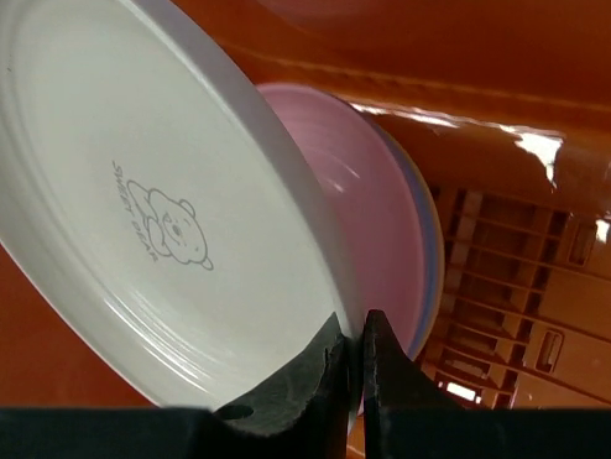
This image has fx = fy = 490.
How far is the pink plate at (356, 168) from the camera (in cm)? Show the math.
Real size ~ 12.9 cm
Edges: (310, 88), (421, 318)
Size in pixels = sqrt((421 - 310)**2 + (318 - 88)**2) = 255 px
Depth = focal length * real size / size in pixels = 490 * 12.9 / 255 = 24.8 cm
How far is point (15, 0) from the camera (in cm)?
13.8
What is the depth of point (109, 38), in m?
0.130
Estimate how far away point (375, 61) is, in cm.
24.6
